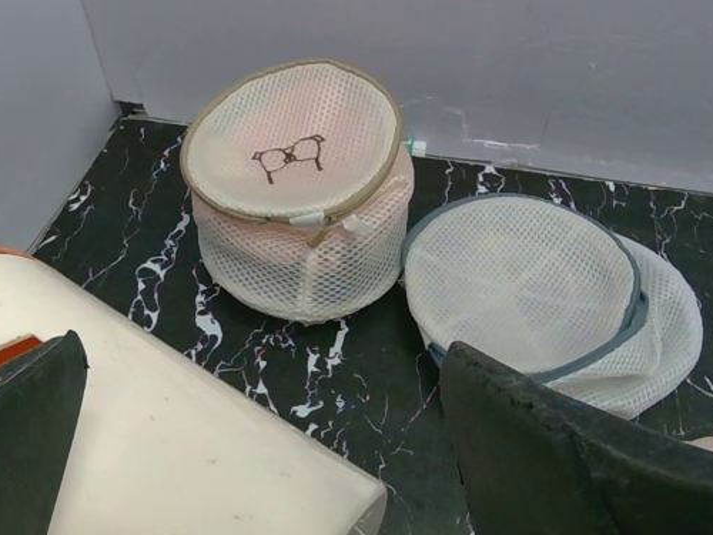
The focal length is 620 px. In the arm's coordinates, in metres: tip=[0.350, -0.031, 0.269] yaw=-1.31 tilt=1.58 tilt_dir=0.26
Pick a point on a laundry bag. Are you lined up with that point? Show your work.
Laundry bag: pixel (297, 164)
Where the gripper would land if lowered straight down: (267, 430)
Offset right in the image ≈ 0.012 m
Offset up in the image ≈ 0.278 m
Image right, in the arm's axes = (cos(yaw), sin(yaw)) = (cos(-1.31), sin(-1.31)) = (0.258, -0.966)
Image up, in the arm's axes = (-sin(yaw), cos(yaw)) = (0.966, 0.258)
Move = offset right * image right + offset up * image up = 0.012 * (0.258, -0.966) + 0.278 * (0.966, 0.258) = (0.272, 0.060) m
New position = tip + move = (0.350, -0.031) + (0.272, 0.060) = (0.622, 0.029) m
Length of the move = sqrt(0.272^2 + 0.060^2) = 0.279 m
Lined up (within 0.02 m)? 0.279 >= 0.02, so no
